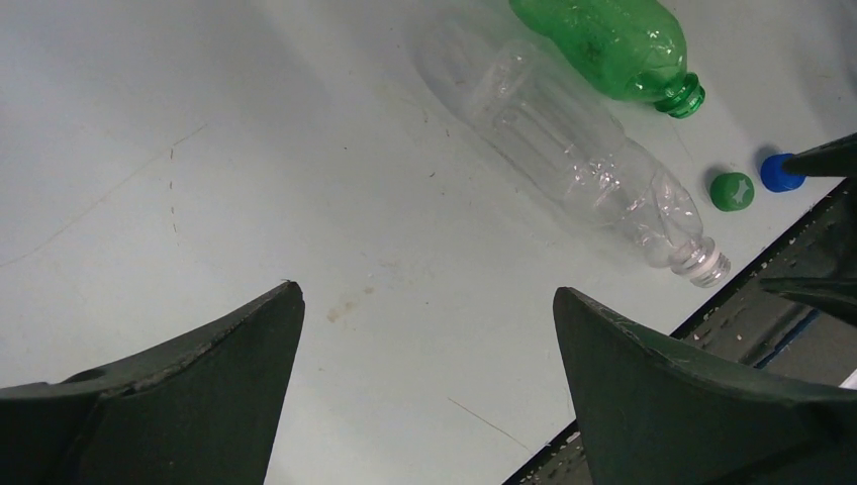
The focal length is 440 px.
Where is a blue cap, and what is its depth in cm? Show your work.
Position in the image: (777, 184)
Edges: (772, 155), (789, 190)
Span in the image = √((789 − 772)² + (190 − 155)²) = 39 px
Actual span ≈ 3.0 cm
Depth = focal length × actual span / span in the image = 440 × 3.0 / 39 = 33.8 cm
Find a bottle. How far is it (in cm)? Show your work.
Position in the image: (507, 86)
Edges: (441, 23), (720, 281)
Span in the image = √((720 − 441)² + (281 − 23)²) = 380 px
Actual span ≈ 27.6 cm
Depth = focal length × actual span / span in the image = 440 × 27.6 / 380 = 32.0 cm
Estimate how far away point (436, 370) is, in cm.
29.3
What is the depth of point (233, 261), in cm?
27.2
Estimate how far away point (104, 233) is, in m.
0.26
